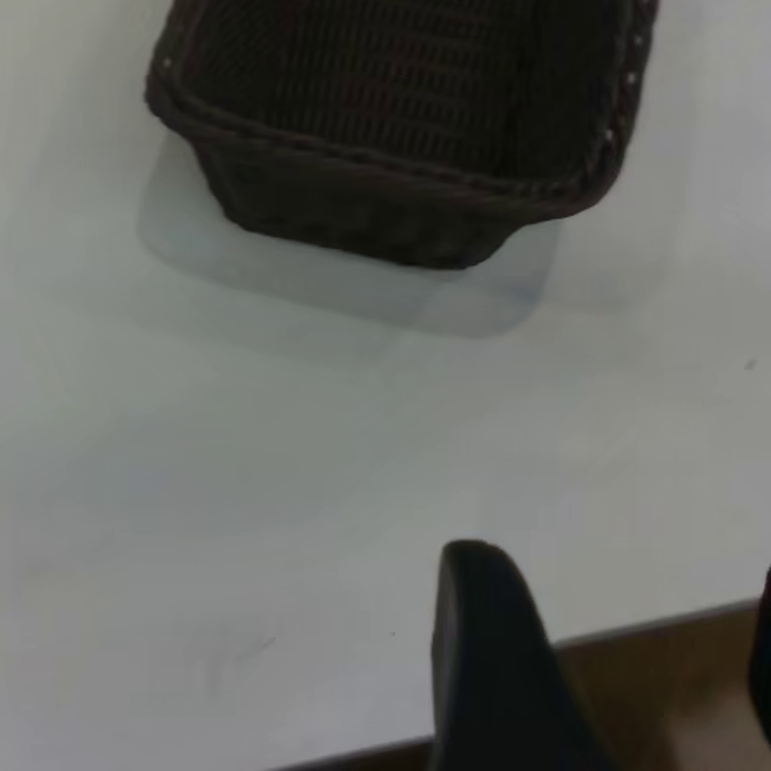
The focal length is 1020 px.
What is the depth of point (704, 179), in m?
0.53
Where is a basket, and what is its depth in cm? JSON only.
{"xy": [412, 119], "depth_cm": 53.0}
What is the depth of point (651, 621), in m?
0.43
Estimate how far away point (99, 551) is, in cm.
44.7
